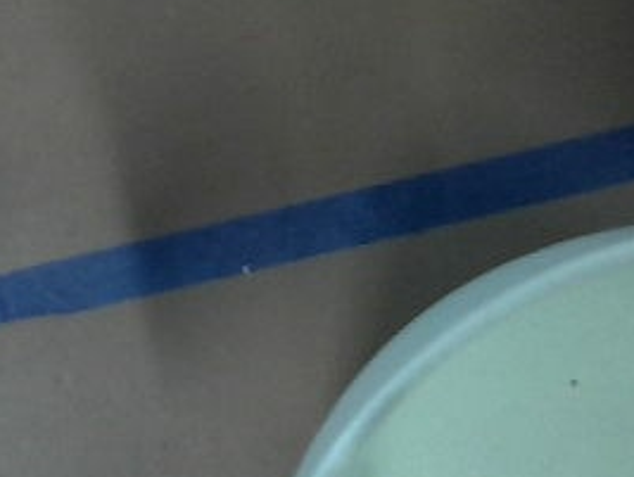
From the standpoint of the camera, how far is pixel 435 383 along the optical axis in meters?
0.200

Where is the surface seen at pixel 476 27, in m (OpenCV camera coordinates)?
(0.027, -0.037, 0.194)

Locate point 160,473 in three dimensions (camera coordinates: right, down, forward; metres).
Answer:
(-0.029, 0.043, 0.204)

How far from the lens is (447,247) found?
0.201 m

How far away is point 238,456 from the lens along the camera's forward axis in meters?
0.205

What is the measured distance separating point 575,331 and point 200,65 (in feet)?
0.264

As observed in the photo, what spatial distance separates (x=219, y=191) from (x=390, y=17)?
0.042 meters

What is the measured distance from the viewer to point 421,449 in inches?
8.02

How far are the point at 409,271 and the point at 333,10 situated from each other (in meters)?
0.049

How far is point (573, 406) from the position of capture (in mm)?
206

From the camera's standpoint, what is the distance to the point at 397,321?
203 mm

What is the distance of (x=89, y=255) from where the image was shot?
19.4 centimetres

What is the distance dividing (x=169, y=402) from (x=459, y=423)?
0.171ft

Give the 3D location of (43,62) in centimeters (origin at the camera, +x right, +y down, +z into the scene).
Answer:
(-4.7, -3.0, 18.5)

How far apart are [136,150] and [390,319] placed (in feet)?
0.180

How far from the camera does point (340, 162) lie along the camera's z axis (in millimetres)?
196

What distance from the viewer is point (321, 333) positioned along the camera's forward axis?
202mm
